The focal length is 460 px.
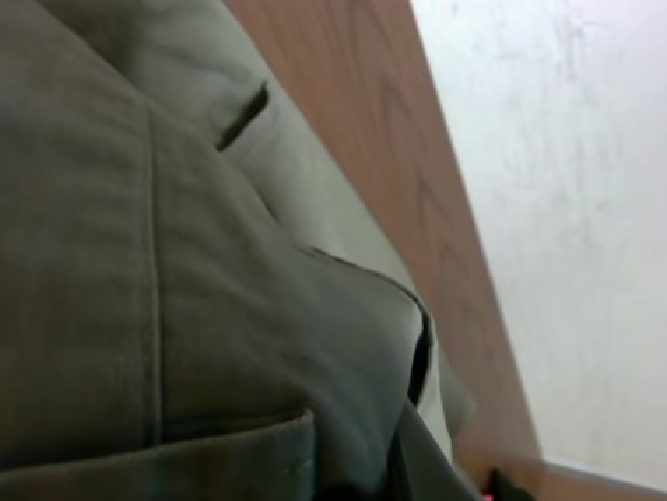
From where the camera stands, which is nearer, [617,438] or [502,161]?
[502,161]

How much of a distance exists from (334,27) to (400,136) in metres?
0.125

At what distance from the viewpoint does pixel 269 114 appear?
0.269 metres

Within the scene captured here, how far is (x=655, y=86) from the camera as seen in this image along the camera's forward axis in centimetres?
40.1

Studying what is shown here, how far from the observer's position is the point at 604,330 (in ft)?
2.100

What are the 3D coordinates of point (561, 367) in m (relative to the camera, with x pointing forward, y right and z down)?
(0.743, 0.391, 0.200)

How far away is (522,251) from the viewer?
609 mm

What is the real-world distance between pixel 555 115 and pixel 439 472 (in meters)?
0.493

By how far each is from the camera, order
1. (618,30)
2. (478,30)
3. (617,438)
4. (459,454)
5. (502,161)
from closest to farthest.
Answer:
(618,30) → (478,30) → (502,161) → (459,454) → (617,438)

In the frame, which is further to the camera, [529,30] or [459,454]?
[459,454]

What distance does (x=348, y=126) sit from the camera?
37.3 cm

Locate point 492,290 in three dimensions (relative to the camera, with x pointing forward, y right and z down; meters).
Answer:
(0.684, 0.247, 0.062)

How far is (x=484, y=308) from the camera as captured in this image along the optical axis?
0.655 metres

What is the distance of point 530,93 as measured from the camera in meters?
0.459

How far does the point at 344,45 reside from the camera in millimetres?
365

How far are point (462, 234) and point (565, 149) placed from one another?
0.160 meters

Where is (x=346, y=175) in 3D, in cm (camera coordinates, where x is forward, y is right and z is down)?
(37.3, 1.1, -6.1)

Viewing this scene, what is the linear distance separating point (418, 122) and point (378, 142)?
87 mm

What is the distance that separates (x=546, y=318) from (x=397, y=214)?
0.386m

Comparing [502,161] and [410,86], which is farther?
[502,161]

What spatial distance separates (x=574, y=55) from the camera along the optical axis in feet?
1.367

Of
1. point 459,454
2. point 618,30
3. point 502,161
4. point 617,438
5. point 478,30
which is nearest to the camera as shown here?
point 618,30

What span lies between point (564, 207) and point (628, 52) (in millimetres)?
191
